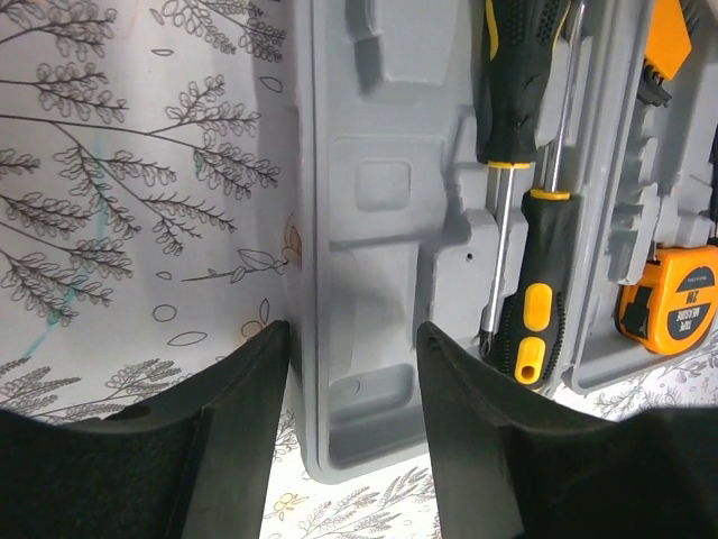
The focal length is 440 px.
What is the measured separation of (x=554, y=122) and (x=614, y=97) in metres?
0.024

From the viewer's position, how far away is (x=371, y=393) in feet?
0.538

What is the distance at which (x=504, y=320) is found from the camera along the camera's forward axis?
172 mm

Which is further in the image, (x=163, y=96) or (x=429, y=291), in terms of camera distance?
(x=429, y=291)

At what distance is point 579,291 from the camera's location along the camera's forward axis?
179 millimetres

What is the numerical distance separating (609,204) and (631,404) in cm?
17.6

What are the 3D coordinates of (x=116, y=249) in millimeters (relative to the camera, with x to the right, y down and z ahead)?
(-67, -7, 119)

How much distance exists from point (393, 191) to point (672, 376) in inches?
10.78

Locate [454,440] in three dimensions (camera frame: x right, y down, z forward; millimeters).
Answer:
(20, 36, 94)

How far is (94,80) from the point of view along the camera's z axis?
10.6cm

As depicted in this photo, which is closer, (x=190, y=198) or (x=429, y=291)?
(x=190, y=198)

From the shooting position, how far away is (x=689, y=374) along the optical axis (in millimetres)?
309

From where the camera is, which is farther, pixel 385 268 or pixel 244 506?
pixel 385 268

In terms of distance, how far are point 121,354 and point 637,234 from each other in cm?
21.3

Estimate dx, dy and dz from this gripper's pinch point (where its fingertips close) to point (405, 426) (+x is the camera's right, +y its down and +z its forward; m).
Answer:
(0.021, 0.040, 0.018)

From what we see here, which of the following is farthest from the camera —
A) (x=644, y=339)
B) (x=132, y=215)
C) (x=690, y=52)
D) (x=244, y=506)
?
(x=644, y=339)

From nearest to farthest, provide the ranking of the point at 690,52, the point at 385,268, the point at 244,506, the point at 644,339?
the point at 244,506, the point at 385,268, the point at 690,52, the point at 644,339

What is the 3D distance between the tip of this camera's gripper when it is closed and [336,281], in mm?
20

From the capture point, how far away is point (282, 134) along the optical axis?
0.130 metres

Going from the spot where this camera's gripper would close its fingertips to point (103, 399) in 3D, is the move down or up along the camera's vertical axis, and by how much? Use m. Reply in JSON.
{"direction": "down", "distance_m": 0.019}

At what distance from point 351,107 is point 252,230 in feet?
0.157

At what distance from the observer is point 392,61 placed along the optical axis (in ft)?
0.391

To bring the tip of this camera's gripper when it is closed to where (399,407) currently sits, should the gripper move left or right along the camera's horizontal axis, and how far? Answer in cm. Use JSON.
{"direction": "right", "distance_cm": 1.9}

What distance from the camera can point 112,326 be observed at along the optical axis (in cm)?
12.4

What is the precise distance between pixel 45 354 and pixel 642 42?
0.714 feet

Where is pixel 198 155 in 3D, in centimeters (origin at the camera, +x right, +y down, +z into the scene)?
(-4.6, -3.3, 12.1)

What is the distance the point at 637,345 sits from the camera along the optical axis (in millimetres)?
230
